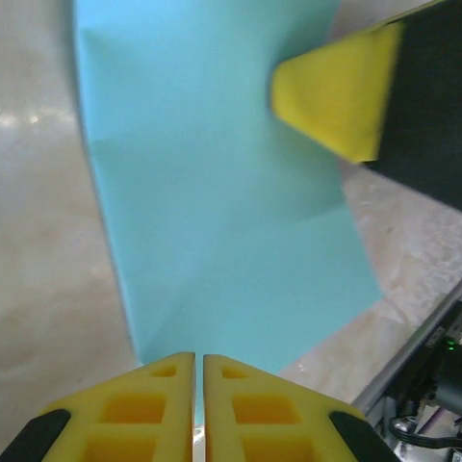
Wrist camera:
The fingertips would draw even with the paper near (240, 259) after a forward move of 2 inches.
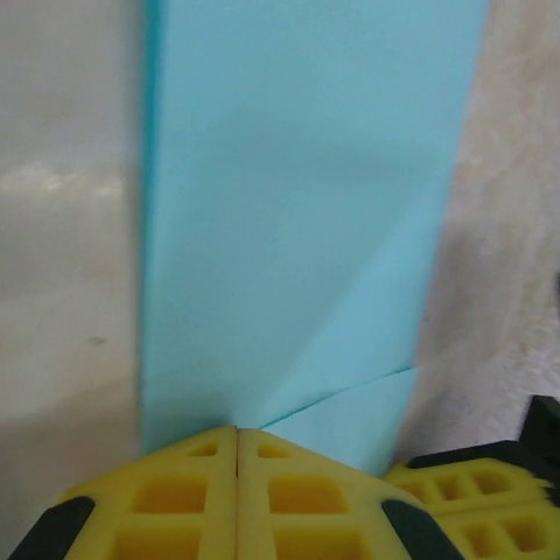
The fingertips would draw even with the paper near (305, 119) after a forward move of 1 inch.
